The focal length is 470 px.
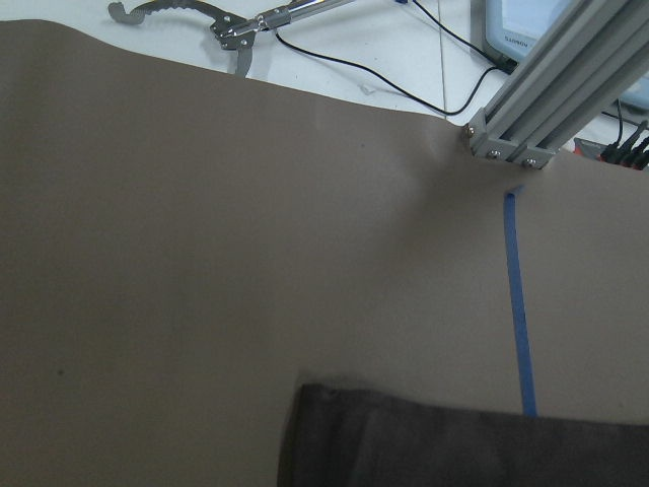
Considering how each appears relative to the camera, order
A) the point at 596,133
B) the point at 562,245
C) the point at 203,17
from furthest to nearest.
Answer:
the point at 596,133 > the point at 203,17 > the point at 562,245

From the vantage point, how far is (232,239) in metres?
0.305

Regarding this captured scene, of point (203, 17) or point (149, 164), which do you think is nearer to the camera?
point (149, 164)

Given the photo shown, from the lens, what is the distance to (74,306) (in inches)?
10.43

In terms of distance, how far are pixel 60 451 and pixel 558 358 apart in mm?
310

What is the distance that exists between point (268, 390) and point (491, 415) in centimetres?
14.2

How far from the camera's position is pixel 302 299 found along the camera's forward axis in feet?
0.983

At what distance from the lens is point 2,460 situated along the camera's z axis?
0.228 m

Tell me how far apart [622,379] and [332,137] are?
27.3cm

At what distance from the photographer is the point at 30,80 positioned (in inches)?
12.50

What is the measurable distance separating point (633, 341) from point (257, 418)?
0.282 meters

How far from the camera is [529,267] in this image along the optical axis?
13.95 inches

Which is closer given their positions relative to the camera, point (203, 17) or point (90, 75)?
point (90, 75)

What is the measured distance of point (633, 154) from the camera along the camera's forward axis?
1.715 ft

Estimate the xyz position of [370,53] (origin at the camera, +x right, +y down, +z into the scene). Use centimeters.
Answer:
(5.4, -23.0, 56.2)

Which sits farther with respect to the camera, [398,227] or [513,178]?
[513,178]

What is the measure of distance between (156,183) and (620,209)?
376 mm

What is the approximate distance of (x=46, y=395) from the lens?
0.244 meters

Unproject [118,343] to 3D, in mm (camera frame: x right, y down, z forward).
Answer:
(-115, 54, 263)

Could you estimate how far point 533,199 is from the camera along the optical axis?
38.4 centimetres

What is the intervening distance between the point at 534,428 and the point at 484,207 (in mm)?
161

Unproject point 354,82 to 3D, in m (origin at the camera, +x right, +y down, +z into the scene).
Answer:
(0.033, -0.185, 0.535)

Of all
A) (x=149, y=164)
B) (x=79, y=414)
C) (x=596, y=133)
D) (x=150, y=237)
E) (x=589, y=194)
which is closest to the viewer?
(x=79, y=414)
